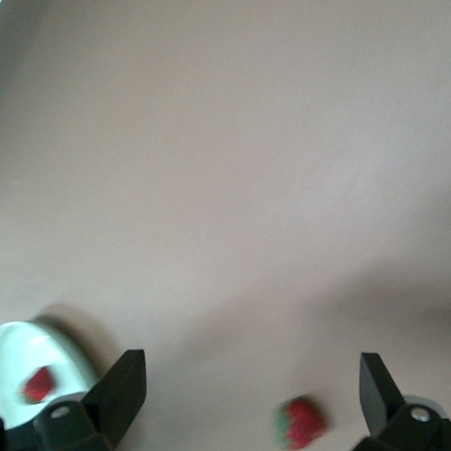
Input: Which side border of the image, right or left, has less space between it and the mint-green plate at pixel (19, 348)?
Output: left
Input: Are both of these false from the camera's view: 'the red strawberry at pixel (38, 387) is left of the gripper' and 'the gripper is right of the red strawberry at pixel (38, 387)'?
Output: no
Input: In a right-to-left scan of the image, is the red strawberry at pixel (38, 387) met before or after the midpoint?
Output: after
